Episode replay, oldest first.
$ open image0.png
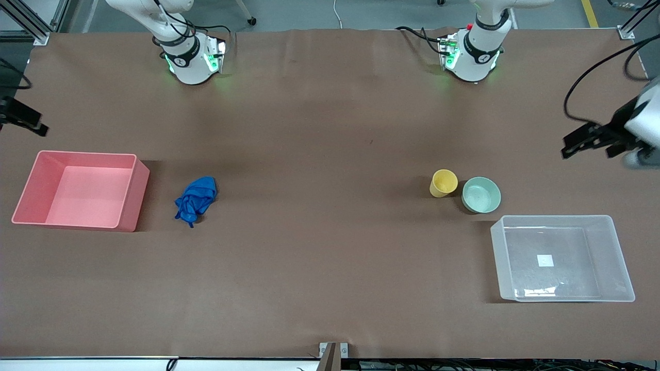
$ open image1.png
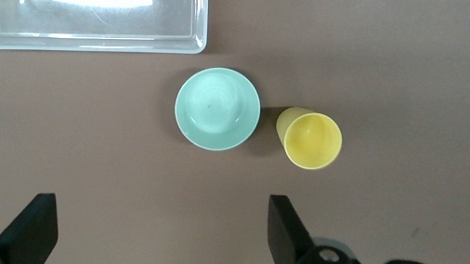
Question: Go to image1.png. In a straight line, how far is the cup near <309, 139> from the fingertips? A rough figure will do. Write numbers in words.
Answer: Forty centimetres

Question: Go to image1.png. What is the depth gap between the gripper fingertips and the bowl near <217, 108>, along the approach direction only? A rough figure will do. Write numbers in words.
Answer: Thirty-eight centimetres

